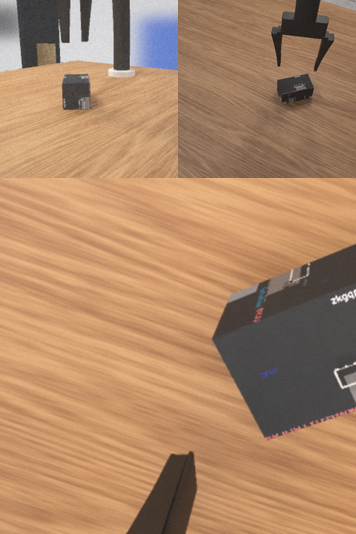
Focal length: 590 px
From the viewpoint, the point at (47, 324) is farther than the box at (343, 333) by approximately 3.7 in.
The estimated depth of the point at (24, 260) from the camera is 12.4 in.
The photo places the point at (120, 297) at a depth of 12.3 in.
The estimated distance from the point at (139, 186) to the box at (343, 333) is 4.7 in.
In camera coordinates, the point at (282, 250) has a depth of 11.0 in.
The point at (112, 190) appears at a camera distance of 11.3 in.
